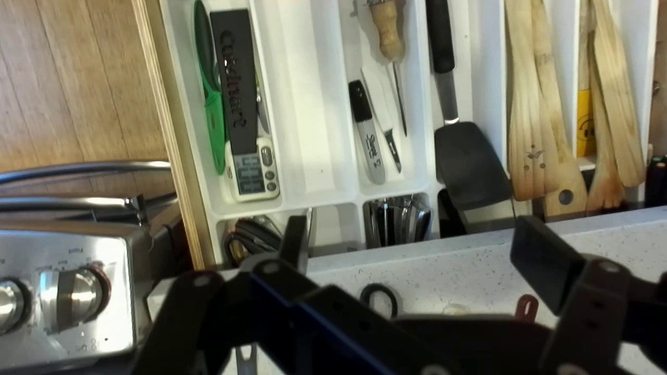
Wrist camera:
[request] How far away from the viewer does the point at (x=391, y=164) sit, in cm? No need to be exact.
[reply] 52
[request] Is the point at (x=57, y=125) nearer than 90 cm to the camera or not?
[reply] No
[request] How far is the point at (x=599, y=86) from the point at (x=391, y=164), in cm? No need to be exact.
[reply] 28
[request] How far from the camera would you say the point at (x=599, y=86) is, in cm? No need to be exact.
[reply] 48
[request] Measure the point at (x=417, y=97) to the point at (x=197, y=148), straight line. Report lengths in cm. No need to be exact.
[reply] 27
[request] What's the depth to the point at (x=569, y=131), in cm? No need to be exact.
[reply] 48
[request] Kindly provide the distance between the point at (x=57, y=125) and the point at (x=569, y=131). Report lengths in cm. No need to be exact.
[reply] 142
[request] Determine whether the point at (x=345, y=206) is located at a distance greater than 70 cm from the camera.
[reply] No
